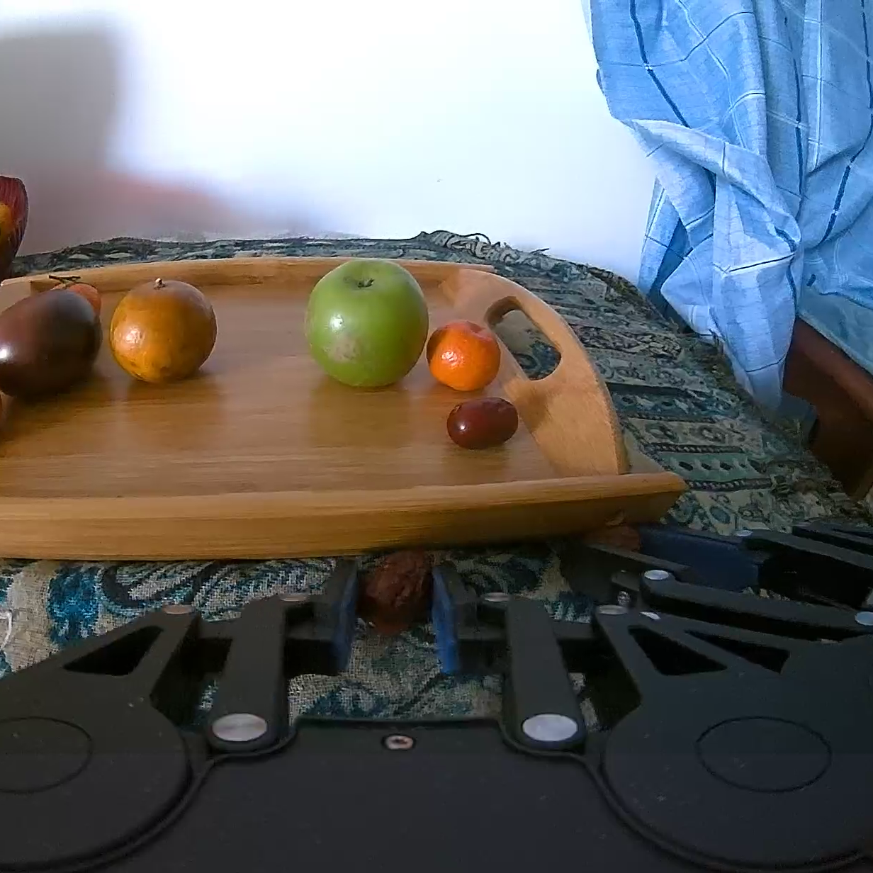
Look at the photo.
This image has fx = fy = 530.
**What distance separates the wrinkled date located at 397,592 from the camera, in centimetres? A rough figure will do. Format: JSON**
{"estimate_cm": 14}

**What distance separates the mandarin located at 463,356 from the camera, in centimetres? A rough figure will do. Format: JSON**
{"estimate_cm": 24}

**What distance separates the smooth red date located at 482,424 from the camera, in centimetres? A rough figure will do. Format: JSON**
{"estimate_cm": 22}

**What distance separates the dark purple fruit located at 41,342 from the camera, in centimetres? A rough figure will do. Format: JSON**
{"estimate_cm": 20}

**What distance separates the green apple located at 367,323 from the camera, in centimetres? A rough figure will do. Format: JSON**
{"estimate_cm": 22}

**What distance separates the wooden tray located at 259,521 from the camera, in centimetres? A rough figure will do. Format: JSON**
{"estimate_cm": 16}

